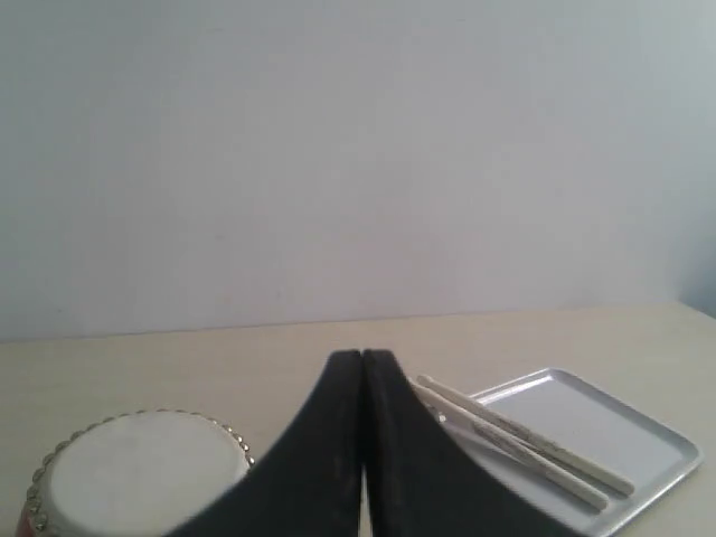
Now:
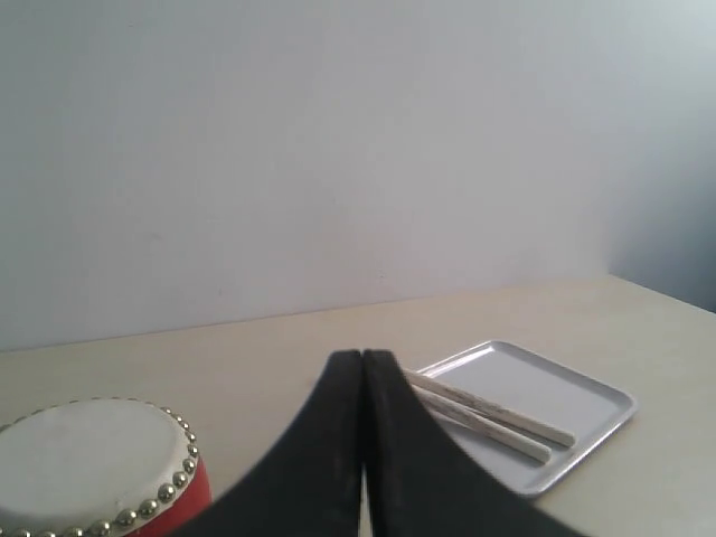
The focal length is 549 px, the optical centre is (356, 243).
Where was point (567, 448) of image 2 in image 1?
[626, 496]
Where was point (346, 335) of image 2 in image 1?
[399, 348]
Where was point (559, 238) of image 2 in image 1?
[629, 263]
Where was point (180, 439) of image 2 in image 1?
[241, 463]
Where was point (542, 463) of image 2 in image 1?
[598, 511]
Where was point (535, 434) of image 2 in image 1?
[592, 478]
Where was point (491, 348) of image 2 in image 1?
[550, 377]
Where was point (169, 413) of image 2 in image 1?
[230, 432]
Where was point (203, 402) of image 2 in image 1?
[257, 408]
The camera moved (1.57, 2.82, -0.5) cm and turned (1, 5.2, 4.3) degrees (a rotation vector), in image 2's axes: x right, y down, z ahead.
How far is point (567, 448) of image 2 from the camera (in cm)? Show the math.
In image 1: (626, 496)
Lens distortion: small
With the camera's turn undone = (626, 496) rotated by (-1, -5.2, -4.3) degrees = (586, 479)
Disparity in y = 479 − 448 = 31 px
Pixels from centre = 479 − 243 = 236 px
Depth = (focal length × move down − pixels from centre × move ahead) ÷ disparity = (549 × 2.82 − 236 × (-0.5)) ÷ 31 = (1548.18 − (-118)) ÷ 31 = 1666.18 ÷ 31 = 53.7 cm
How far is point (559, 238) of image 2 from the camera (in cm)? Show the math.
In image 1: (629, 263)
Lens distortion: small
With the camera's turn undone = (629, 263) rotated by (-1, -5.2, -4.3) degrees = (571, 254)
Disparity in y = 254 − 238 = 16 px
Pixels from centre = 254 − 243 = 11 px
Depth = (focal length × move down − pixels from centre × move ahead) ÷ disparity = (549 × 2.82 − 11 × (-0.5)) ÷ 16 = (1548.18 − (-5.5)) ÷ 16 = 1553.68 ÷ 16 = 97.1 cm
